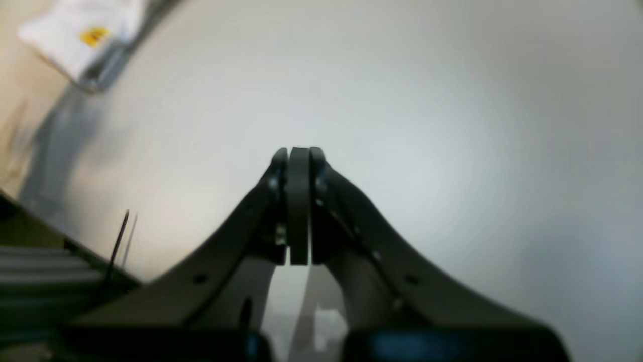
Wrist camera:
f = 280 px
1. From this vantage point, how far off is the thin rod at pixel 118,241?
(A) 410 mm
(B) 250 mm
B
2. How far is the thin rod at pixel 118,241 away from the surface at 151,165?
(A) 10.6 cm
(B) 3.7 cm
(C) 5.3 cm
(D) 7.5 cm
D
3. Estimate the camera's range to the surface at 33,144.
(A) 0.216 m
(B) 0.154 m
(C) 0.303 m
C
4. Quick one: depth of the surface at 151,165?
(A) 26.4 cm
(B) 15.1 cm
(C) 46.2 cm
A
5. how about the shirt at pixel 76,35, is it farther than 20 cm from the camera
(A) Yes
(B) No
A
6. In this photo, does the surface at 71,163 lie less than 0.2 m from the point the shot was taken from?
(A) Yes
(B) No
B
